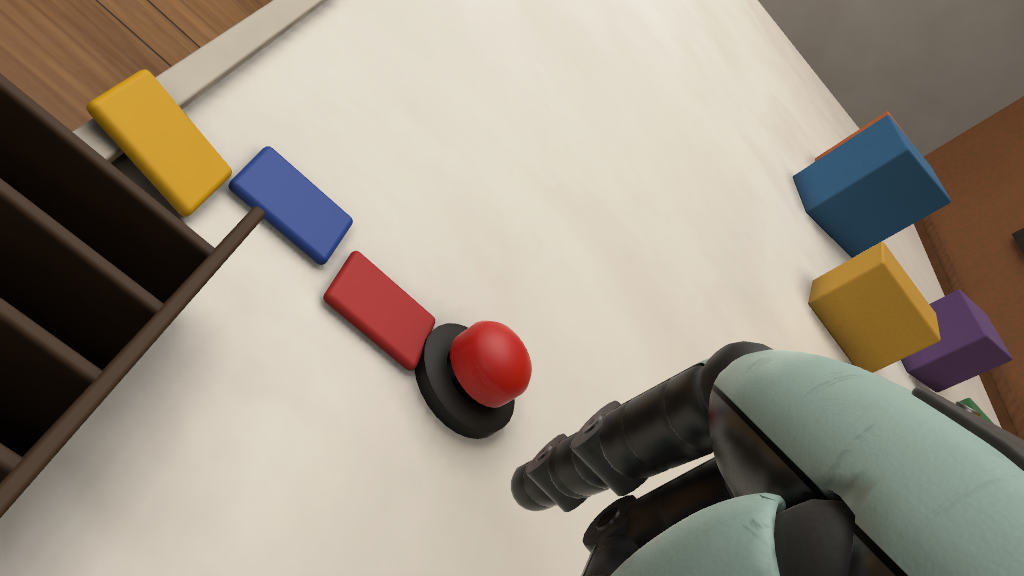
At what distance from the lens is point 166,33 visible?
1840 millimetres

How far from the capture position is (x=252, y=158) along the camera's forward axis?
0.465 metres

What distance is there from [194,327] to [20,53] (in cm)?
147.6

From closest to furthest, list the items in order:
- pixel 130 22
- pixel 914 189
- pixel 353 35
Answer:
1. pixel 353 35
2. pixel 914 189
3. pixel 130 22

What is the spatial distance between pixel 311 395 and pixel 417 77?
34.6 cm

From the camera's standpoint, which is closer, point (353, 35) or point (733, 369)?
point (733, 369)

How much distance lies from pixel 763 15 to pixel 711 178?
1569mm

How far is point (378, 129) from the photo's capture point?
0.577 meters

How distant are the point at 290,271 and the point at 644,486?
0.312 metres

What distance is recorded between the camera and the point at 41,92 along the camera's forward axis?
1506 millimetres

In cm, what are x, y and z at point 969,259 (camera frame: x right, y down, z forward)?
(130.8, -8.1, 222.3)

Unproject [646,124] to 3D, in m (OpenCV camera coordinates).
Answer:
(0.179, -0.218, 1.037)

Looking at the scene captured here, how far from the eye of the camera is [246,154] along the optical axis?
18.24 inches

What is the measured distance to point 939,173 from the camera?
259.3cm

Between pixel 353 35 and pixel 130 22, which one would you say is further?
pixel 130 22

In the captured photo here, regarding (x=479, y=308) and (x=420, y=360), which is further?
(x=479, y=308)

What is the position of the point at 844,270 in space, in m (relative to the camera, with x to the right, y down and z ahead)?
(0.496, -0.026, 1.161)

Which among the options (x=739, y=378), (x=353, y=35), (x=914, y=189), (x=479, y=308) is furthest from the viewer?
(x=914, y=189)

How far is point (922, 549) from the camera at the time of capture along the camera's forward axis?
0.206 ft

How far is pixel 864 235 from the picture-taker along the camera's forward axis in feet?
4.856

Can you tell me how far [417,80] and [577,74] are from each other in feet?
1.118

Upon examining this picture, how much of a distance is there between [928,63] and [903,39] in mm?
182

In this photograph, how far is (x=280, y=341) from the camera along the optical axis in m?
0.409
